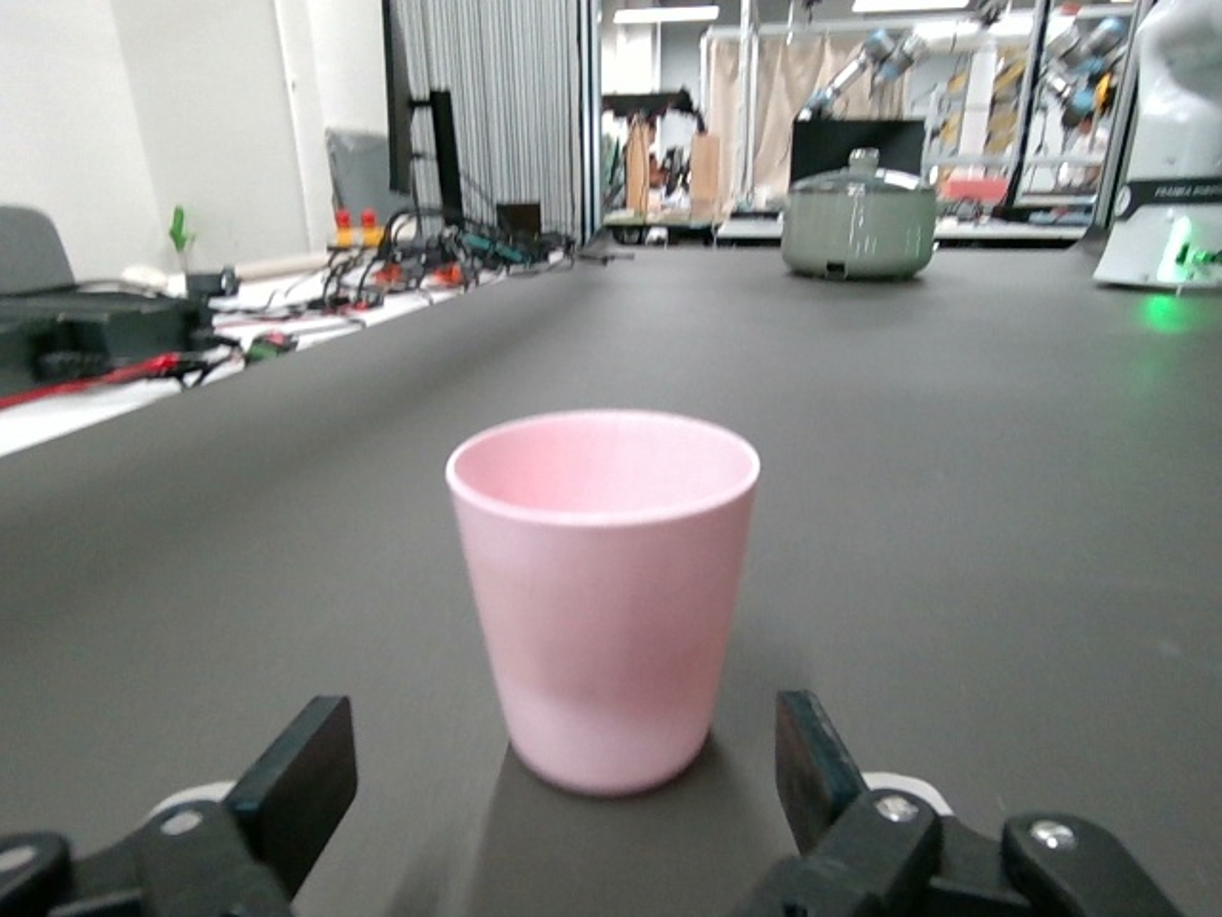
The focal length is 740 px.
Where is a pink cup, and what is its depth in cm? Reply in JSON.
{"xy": [604, 520], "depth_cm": 15.2}
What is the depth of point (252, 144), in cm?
256.4
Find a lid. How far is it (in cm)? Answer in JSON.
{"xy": [863, 176], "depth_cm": 117.8}
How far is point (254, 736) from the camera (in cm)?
20.9
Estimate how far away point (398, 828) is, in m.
0.179
